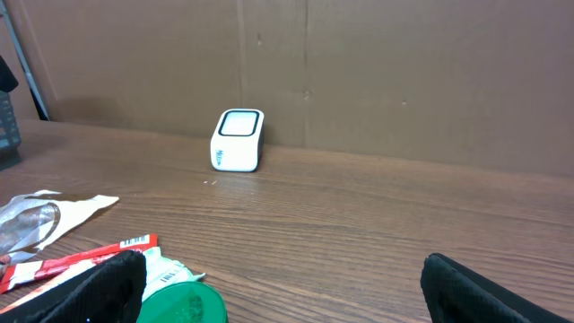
1. Would a person facing the camera need to reach to their right to get the green-lidded jar?
(A) yes (B) no
(A)
2. Pushing the green-lidded jar from its left side in the image, would it travel toward the edge or the middle of the photo?
(A) the middle (B) the edge
(A)
3. Which of the white barcode scanner or the green-lidded jar would a ball rolled straight from the camera at constant speed hit first, if aimed at each in turn?
(A) the white barcode scanner (B) the green-lidded jar
(B)
